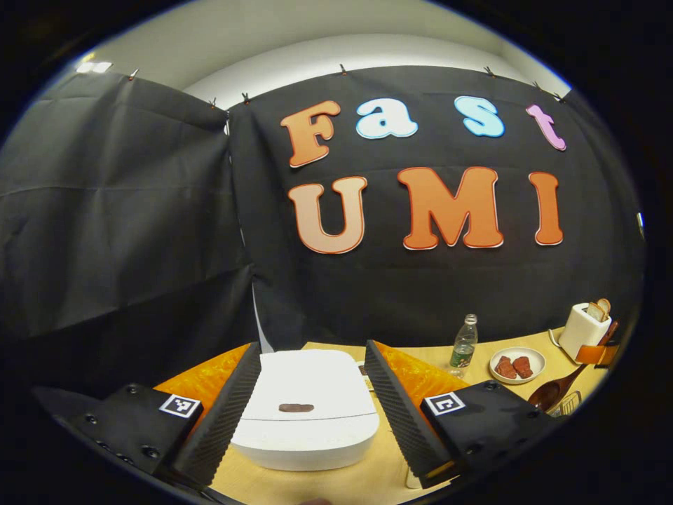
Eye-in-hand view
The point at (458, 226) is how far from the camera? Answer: approx. 665 mm
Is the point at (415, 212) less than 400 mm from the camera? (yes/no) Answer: no
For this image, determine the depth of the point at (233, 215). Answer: approx. 964 mm
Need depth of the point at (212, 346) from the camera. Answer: approx. 754 mm
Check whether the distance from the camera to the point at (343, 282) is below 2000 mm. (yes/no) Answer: yes
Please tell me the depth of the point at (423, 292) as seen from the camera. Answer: approx. 744 mm
